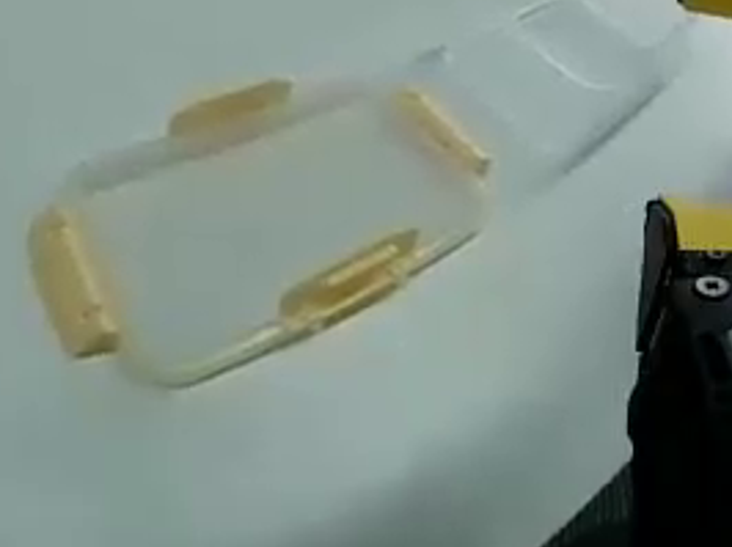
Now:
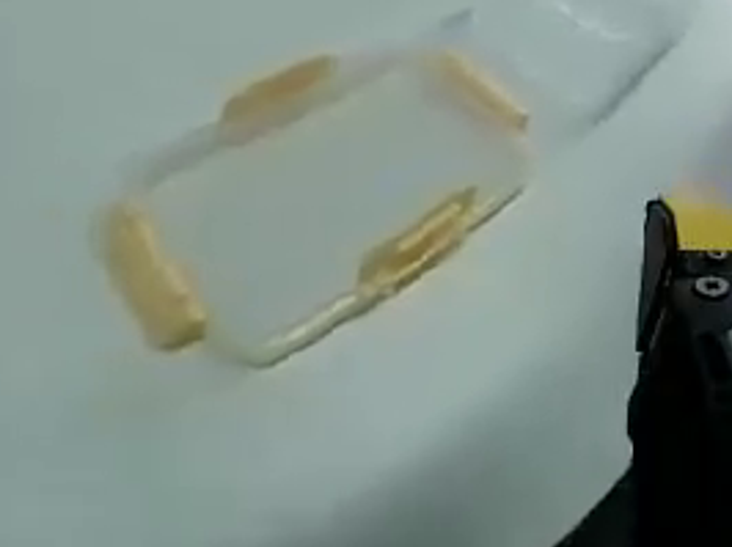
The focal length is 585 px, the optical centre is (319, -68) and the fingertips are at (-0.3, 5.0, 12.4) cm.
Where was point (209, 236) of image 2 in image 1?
[138, 251]
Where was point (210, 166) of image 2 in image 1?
[157, 179]
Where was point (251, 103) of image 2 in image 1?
[201, 120]
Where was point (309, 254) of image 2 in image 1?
[238, 280]
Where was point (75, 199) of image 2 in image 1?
[25, 199]
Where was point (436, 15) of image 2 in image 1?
[409, 49]
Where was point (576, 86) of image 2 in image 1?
[547, 134]
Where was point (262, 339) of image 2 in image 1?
[176, 361]
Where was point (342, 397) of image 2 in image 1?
[261, 427]
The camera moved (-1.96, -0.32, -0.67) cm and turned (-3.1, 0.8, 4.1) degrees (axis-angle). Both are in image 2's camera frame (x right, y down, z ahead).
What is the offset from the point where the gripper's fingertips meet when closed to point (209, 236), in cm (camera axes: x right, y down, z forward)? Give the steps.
In image 1: (138, 251)
Lens distortion: too large to triangulate
Depth by eye: about 21.5 cm
Right of the camera: about -4.5 cm
Down from the camera: about 12.6 cm
Offset = (right, down, depth) - fingertips = (-4.5, 12.6, 21.5) - (-0.3, 5.0, 12.4) = (-4.2, 7.6, 9.1) cm
Between the fingers? no
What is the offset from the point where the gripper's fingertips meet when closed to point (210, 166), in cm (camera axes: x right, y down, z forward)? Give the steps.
In image 1: (157, 179)
Lens distortion: too large to triangulate
Depth by eye: about 24.7 cm
Right of the camera: about -4.9 cm
Down from the camera: about 10.6 cm
Offset = (right, down, depth) - fingertips = (-4.9, 10.6, 24.7) - (-0.3, 5.0, 12.4) = (-4.6, 5.6, 12.3) cm
Between the fingers? no
